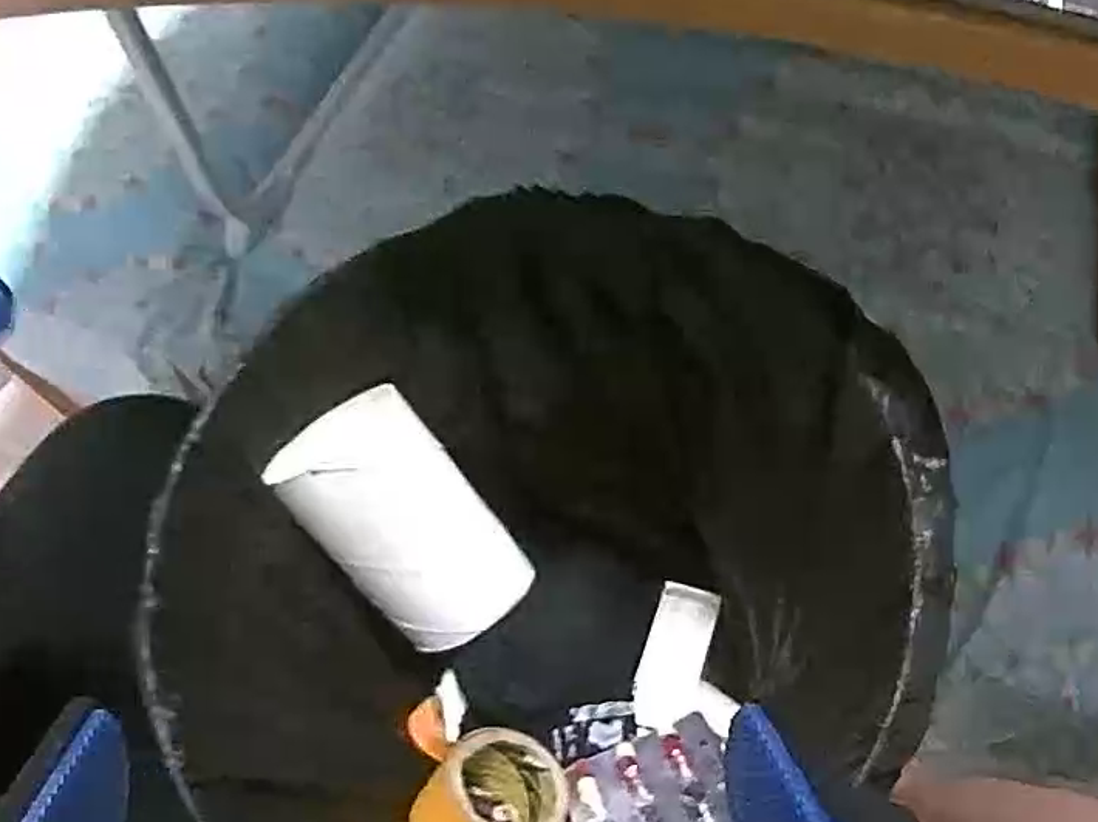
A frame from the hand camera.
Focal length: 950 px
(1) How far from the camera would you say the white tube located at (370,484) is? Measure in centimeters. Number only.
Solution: 31.7
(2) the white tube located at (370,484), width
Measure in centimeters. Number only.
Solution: 5.3
